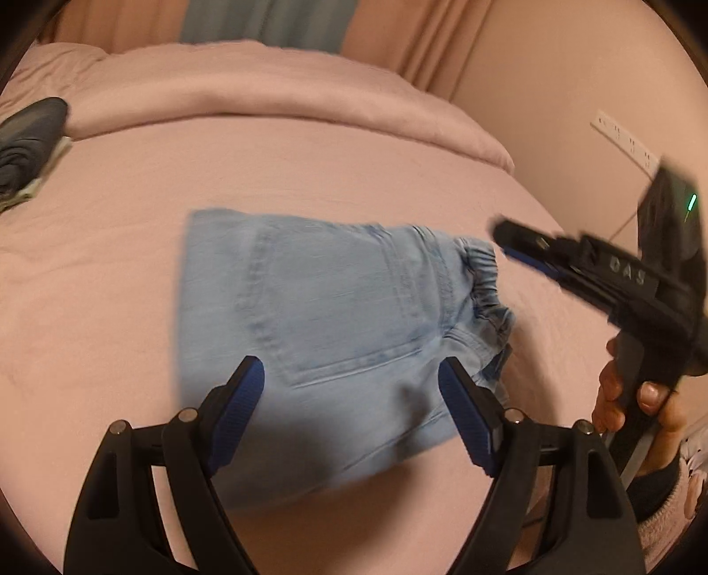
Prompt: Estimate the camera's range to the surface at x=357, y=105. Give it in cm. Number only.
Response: 46.4

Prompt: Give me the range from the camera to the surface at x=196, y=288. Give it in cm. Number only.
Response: 15.4

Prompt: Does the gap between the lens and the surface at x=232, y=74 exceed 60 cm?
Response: no

